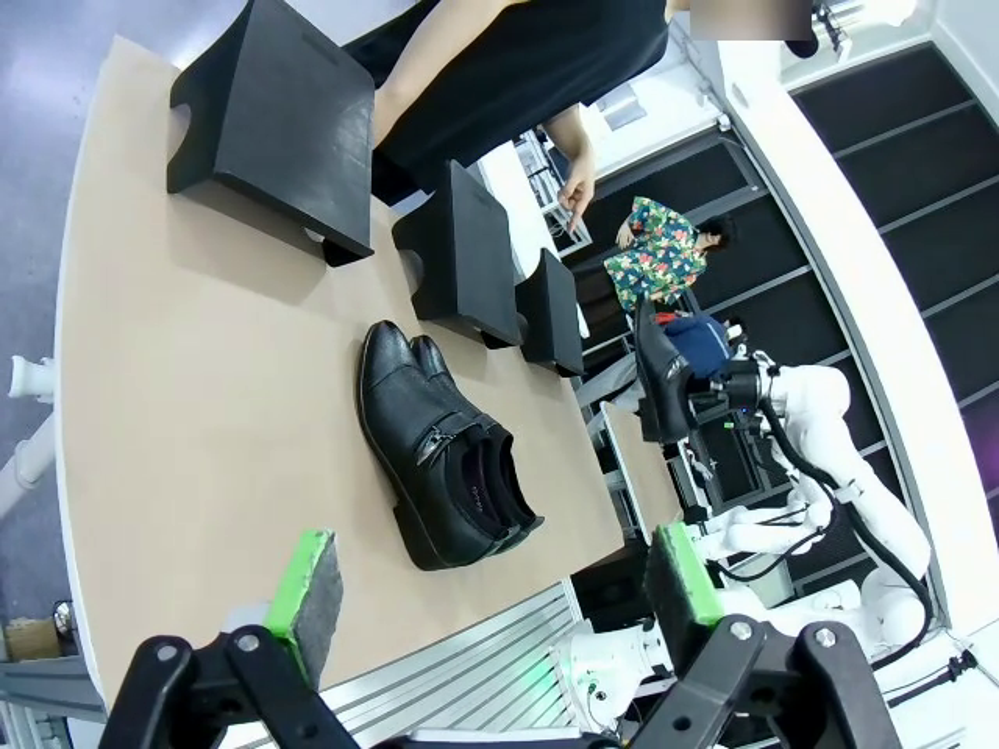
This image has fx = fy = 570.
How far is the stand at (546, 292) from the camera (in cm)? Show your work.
Real size ~ 25.6 cm
Edges: (542, 250), (554, 368)
Apparent size = sqrt((554 - 542)**2 + (368 - 250)**2) = 119 px
Depth = focal length * real size / apparent size = 570 * 25.6 / 119 = 122.6 cm
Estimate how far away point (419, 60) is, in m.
0.780
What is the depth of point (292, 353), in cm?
49.4
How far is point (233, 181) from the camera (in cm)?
39.9
